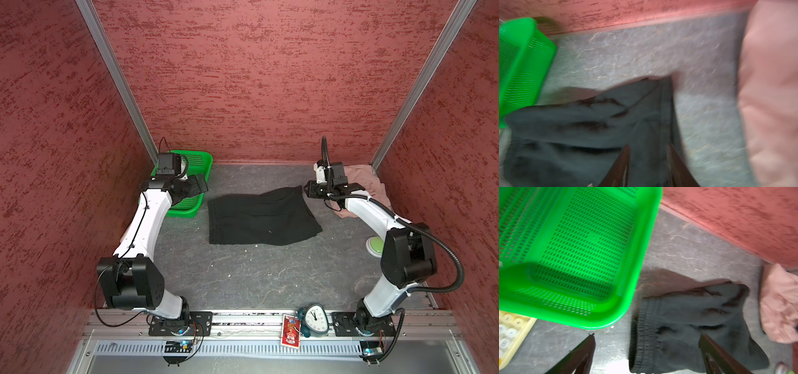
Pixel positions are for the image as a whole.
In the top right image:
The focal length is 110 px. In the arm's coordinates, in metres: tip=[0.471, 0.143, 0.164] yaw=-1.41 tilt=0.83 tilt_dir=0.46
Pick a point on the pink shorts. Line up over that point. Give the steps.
Pink shorts: at (770, 97)
Spot straight below the gripper: (665, 137)
Gap right in the image ~ 0.181 m
Gap up in the image ~ 0.062 m
Image right, in the arm's axes = (cos(yaw), sin(yaw)) = (cos(-1.41), sin(-1.41)) = (0.160, -0.987)
Image up, in the arm's axes = (-sin(yaw), cos(yaw)) = (0.987, 0.160)
Move = gap right * image right + gap up * image up = 0.181 * (0.160, -0.987) + 0.062 * (0.987, 0.160) = (0.090, -0.169) m
New position = tip + move = (0.471, 0.143) + (0.090, -0.169) = (0.561, -0.026) m
Length of the move = sqrt(0.090**2 + (-0.169)**2) = 0.191 m
Lined up already (within 0.02 m)? 0.191 >= 0.02, so no
